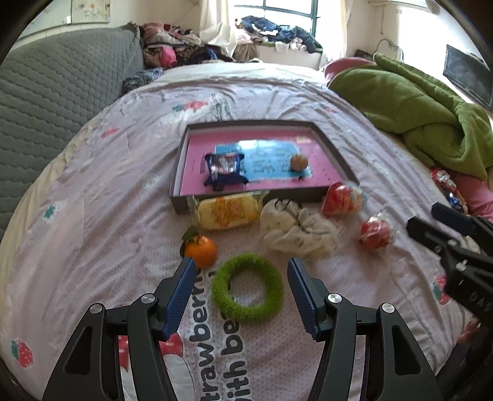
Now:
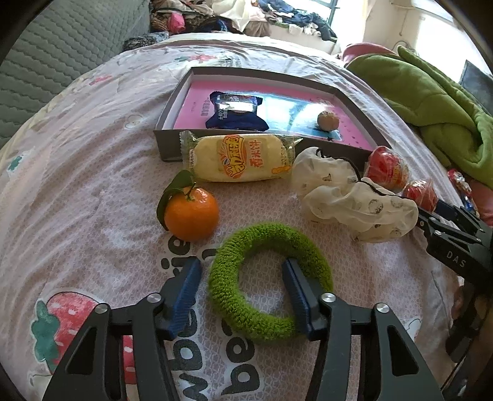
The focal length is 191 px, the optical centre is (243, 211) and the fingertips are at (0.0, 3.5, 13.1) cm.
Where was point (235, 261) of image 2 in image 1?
[225, 277]
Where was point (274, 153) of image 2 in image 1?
[248, 207]
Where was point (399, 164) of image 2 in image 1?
[350, 195]
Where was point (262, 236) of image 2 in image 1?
[240, 262]
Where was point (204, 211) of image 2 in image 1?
[206, 250]
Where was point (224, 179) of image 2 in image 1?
[219, 227]
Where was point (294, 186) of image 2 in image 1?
[261, 228]
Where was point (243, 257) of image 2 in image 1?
[229, 275]
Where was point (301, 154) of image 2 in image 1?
[265, 206]
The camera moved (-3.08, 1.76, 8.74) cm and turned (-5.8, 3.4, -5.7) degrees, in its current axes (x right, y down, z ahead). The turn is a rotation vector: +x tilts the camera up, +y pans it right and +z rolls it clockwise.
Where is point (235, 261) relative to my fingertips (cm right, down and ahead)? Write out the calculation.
Match in image 1: (225, 277)
Lens distortion: small
Without the rotation = (225, 277) rotated by (5.8, -3.4, 5.7) degrees = (209, 254)
Parallax in x = 209 - 235 = -26 px
Pixels from centre = 209 - 243 = -34 px
Depth = (focal length * move right - pixels from centre * move ahead) / parallax = (191 * (-3.08) - (-34) * 8.74) / (-26) = (-588.28 - (-297.16)) / (-26) = -291.12 / (-26) = 11.2 cm
Right of the camera = (x - centre x) * depth / focal length = (235 - 243) * 11.2 / 191 = -0.5 cm
Down from the camera = (y - centre y) * depth / focal length = (261 - 211) * 11.2 / 191 = 2.9 cm
From the fingertips = (right, down, depth) - fingertips = (-0.5, 2.9, 11.2) - (0.0, 3.5, 13.1) = (-0.5, -0.6, -1.9) cm
Between the fingers? yes
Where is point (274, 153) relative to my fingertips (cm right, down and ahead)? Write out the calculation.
Match in image 1: (248, 207)
Lens distortion: small
Without the rotation = (248, 207) rotated by (5.8, -3.4, 5.7) degrees = (238, 188)
Parallax in x = 238 - 274 = -36 px
Pixels from centre = 238 - 243 = -5 px
Depth = (focal length * move right - pixels from centre * move ahead) / parallax = (191 * (-3.08) - (-5) * 8.74) / (-36) = (-588.28 - (-43.7)) / (-36) = -544.58 / (-36) = 15.1 cm
Right of the camera ~ 2.5 cm
Down from the camera ~ -4.8 cm
From the fingertips = (right, down, depth) - fingertips = (2.5, -4.8, 15.1) - (0.0, 3.5, 13.1) = (2.5, -8.3, 2.0) cm
Between the fingers? no
